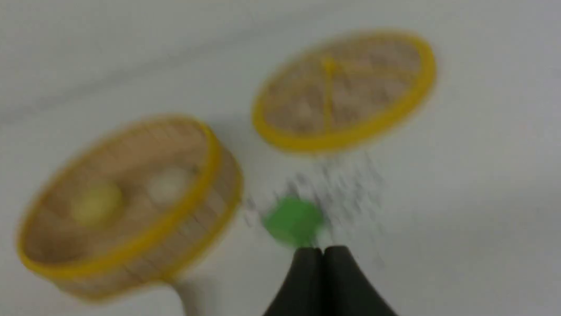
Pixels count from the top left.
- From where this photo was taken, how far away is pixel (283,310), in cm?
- That's 8.6 centimeters.
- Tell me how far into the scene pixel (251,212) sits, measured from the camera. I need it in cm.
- 50.0 centimeters, roughly.
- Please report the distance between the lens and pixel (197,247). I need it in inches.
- Pixel (197,247) sits about 17.5 inches away.
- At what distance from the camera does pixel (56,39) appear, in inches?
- About 32.5 inches.
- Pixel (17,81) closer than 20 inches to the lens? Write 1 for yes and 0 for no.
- 0
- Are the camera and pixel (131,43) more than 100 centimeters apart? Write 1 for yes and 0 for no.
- 0
